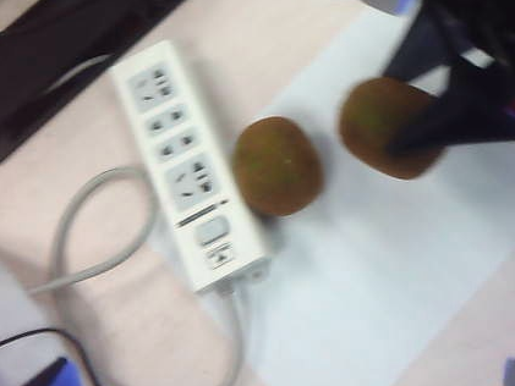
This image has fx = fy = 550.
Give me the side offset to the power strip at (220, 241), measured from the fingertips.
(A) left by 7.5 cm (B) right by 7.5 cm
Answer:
(A) left by 7.5 cm
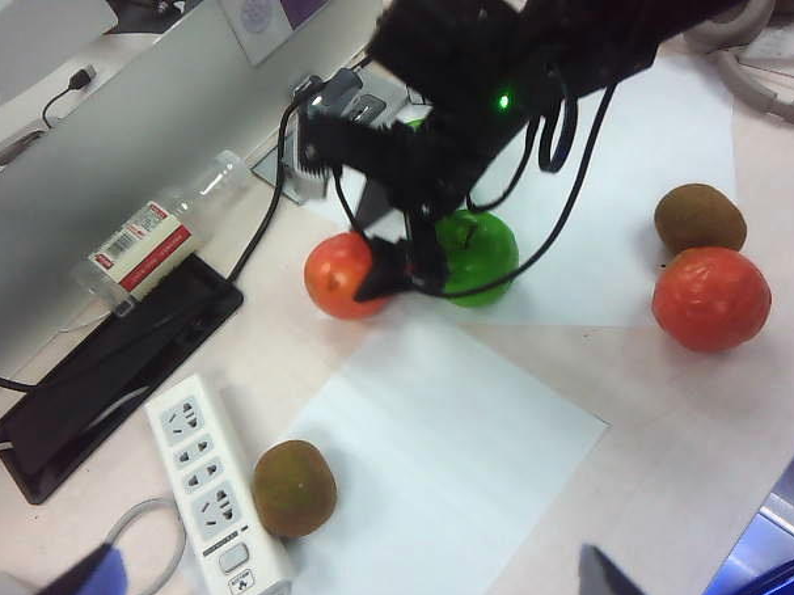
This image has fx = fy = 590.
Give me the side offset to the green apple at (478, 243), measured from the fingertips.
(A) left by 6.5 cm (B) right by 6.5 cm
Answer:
(B) right by 6.5 cm
